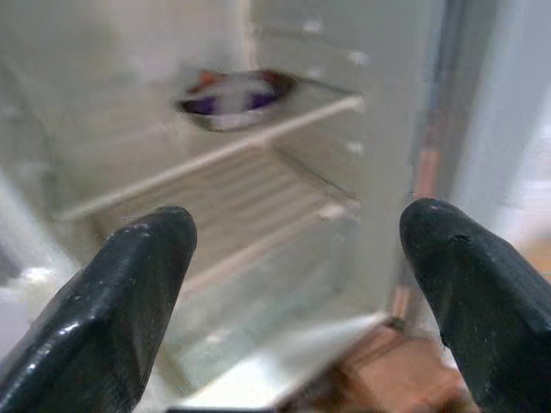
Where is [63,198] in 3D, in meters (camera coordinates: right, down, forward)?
(-0.205, -0.007, 0.328)

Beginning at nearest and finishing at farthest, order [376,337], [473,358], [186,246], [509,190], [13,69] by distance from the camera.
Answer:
[473,358] → [186,246] → [509,190] → [13,69] → [376,337]

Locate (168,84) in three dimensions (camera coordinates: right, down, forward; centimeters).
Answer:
(-18.5, -20.1, 57.6)

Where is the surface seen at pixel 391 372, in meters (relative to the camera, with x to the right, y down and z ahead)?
(0.216, 0.322, 0.672)

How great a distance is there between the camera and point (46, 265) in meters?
0.23

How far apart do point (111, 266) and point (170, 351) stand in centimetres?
49.3

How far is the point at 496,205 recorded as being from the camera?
38.2 cm

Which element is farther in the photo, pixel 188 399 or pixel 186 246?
pixel 188 399

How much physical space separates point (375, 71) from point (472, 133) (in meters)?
0.14

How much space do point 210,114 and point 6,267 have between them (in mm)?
257

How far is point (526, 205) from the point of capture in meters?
0.37

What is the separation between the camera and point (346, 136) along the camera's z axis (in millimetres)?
547

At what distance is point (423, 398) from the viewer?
65.8 cm

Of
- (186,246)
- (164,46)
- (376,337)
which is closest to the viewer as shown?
(186,246)

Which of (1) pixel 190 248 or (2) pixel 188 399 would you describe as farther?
(2) pixel 188 399

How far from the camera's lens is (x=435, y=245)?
83 mm

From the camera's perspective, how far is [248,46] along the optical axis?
62.6 cm

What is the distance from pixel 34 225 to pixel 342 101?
15.17 inches

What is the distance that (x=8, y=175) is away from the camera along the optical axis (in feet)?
0.68

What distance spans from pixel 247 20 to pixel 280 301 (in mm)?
493

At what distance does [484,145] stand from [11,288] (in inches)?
17.73

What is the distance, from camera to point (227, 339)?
57.4cm

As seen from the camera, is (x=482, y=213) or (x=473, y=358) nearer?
(x=473, y=358)
